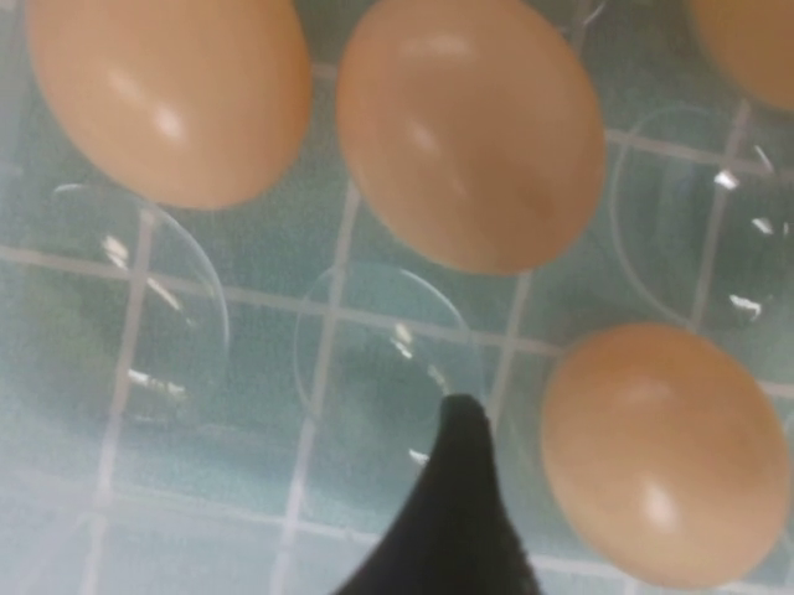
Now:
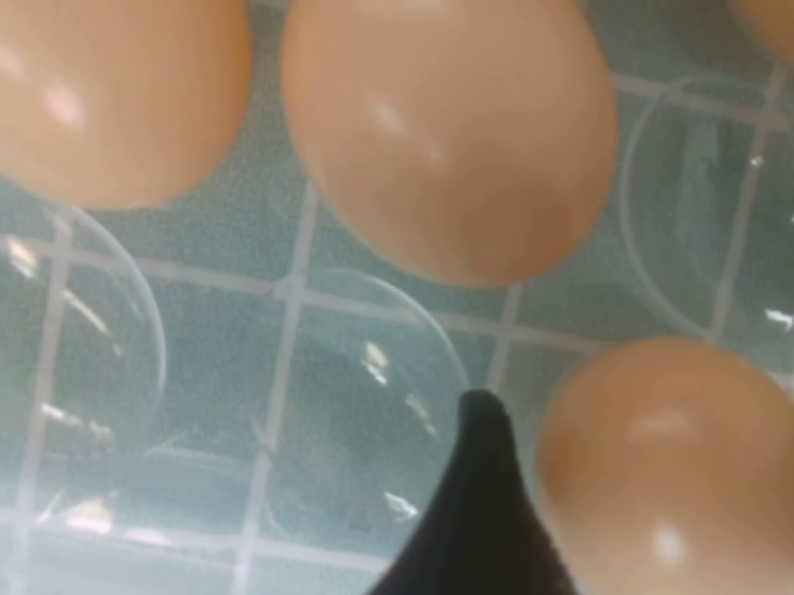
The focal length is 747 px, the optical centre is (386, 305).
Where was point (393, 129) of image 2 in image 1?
[423, 144]
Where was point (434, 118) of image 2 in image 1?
[455, 135]
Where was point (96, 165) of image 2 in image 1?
[186, 173]
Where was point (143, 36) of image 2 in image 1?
[227, 72]
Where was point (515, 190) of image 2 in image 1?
[520, 193]
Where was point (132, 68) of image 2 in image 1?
[217, 97]
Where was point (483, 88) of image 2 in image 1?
[494, 112]
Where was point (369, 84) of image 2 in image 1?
[403, 109]
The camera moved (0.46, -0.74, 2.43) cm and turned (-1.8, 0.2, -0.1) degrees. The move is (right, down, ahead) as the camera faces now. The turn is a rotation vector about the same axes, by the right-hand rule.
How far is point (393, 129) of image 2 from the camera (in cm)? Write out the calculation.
In image 1: (423, 144)
Lens distortion: small
With the camera's turn undone = (423, 144) rotated by (1.8, -0.2, 0.1) degrees = (421, 119)
Parallax in x = 421 - 393 = 28 px
Pixels from centre = 421 - 386 = 35 px
Depth = (focal length * move right - pixels from centre * move ahead) / parallax = (747 * 0.46 - 35 * 2.43) / 28 = (343.62 - 85.05) / 28 = 258.57 / 28 = 9.2 cm
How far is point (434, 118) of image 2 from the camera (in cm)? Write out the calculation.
In image 1: (455, 135)
Lens distortion: small
With the camera's turn undone = (455, 135) rotated by (1.8, -0.2, 0.1) degrees = (453, 110)
Parallax in x = 453 - 434 = 19 px
Pixels from centre = 453 - 386 = 67 px
Depth = (focal length * move right - pixels from centre * move ahead) / parallax = (747 * 0.46 - 67 * 2.43) / 19 = (343.62 - 162.81) / 19 = 180.81 / 19 = 9.5 cm
